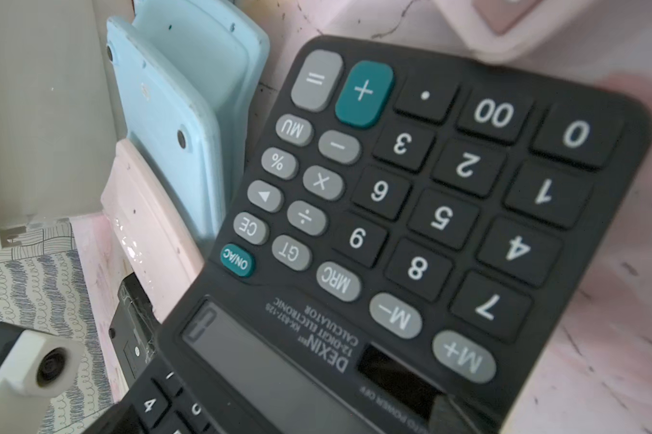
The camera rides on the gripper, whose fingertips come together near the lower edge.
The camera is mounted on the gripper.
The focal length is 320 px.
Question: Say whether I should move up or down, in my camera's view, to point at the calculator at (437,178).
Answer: Up.

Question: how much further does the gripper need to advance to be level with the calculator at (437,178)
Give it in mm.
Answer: About 42 mm.

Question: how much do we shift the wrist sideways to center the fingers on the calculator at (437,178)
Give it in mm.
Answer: Right: 51 mm.

